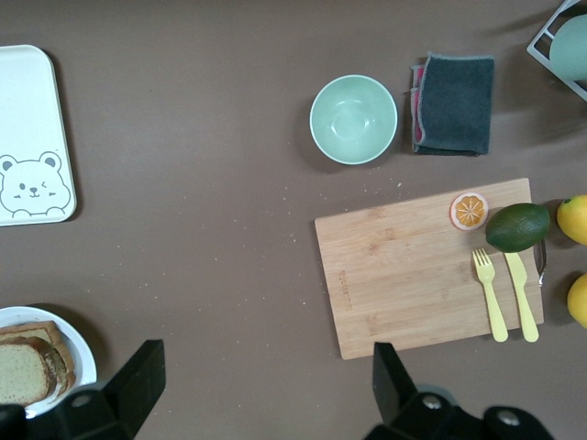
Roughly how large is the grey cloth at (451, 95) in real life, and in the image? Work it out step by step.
Real size ≈ 14.0 cm
Opposite edges: (450, 154), (453, 57)
Apparent size = √((453 - 450)² + (154 - 57)²) = 97 px
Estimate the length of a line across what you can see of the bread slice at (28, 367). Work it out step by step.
Real size ≈ 10.6 cm
Opposite edges: (28, 337), (28, 404)
Apparent size = 404 - 337 = 67 px
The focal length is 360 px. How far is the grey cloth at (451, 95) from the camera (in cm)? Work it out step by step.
Depth = focal length × real size / apparent size = 360 × 14.0 / 97 = 52.0 cm
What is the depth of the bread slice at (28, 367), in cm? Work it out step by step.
Depth = focal length × real size / apparent size = 360 × 10.6 / 67 = 57.0 cm
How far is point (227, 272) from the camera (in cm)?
58.3
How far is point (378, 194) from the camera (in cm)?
55.7
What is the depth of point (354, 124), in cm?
53.1
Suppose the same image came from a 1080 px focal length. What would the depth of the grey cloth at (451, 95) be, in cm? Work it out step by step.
Depth = focal length × real size / apparent size = 1080 × 14.0 / 97 = 155.9 cm
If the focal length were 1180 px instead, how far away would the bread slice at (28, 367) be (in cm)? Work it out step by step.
Depth = focal length × real size / apparent size = 1180 × 10.6 / 67 = 186.7 cm
